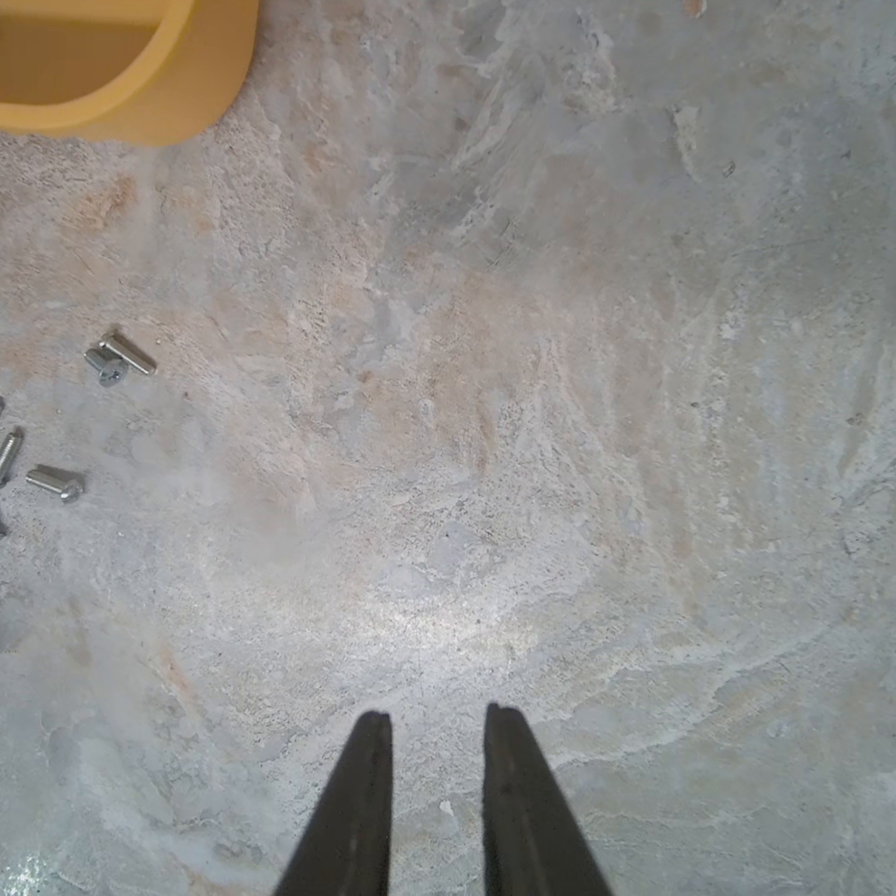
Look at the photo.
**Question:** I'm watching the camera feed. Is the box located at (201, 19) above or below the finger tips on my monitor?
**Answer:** above

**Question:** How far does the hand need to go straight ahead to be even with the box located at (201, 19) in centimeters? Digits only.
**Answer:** 12.9

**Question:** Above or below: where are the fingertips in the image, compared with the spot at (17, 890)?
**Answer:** above

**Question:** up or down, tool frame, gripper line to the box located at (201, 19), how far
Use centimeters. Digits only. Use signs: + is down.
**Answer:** -10.1

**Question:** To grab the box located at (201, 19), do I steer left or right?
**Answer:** left

